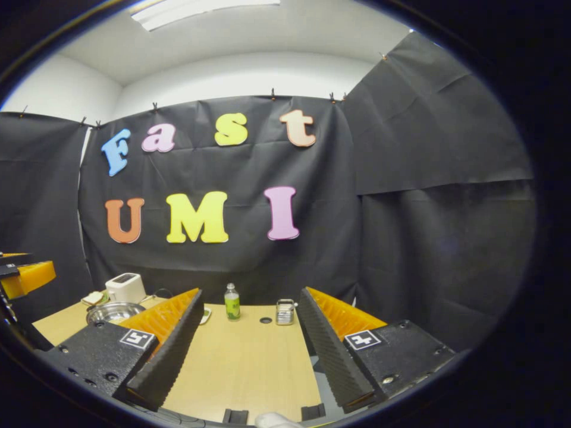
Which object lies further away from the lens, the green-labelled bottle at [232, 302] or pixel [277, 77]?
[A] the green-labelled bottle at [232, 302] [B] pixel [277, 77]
B
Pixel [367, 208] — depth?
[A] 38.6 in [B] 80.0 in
A
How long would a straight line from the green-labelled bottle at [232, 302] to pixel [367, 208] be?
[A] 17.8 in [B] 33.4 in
B
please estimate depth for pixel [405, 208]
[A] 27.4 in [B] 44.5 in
A
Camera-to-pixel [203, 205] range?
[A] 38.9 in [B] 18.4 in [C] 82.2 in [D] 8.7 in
A
